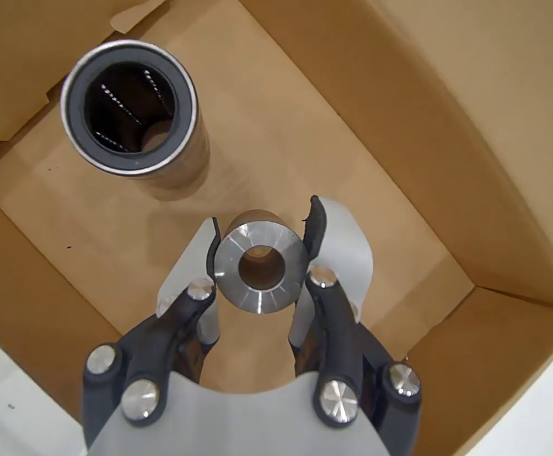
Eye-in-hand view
Find the depth of point x=293, y=441. 5.3 centimetres
Please identify which of point x=134, y=124 and point x=395, y=55 is nearest the camera. point x=395, y=55
From this vantage point, how far off is point x=124, y=181? 15.0 centimetres
Give the 3D distance separating point x=124, y=234 and point x=134, y=124. 6.6 centimetres
